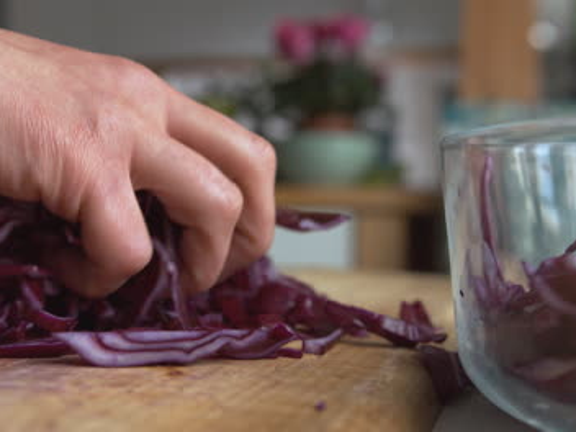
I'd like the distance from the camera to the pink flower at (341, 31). 1.58 m, roughly.
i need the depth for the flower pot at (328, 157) I'd say 1.56 m.
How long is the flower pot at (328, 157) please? 0.13 m end to end.
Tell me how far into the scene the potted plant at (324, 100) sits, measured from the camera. It's 1.56 m away.
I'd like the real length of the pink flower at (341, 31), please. It's 0.07 m long.
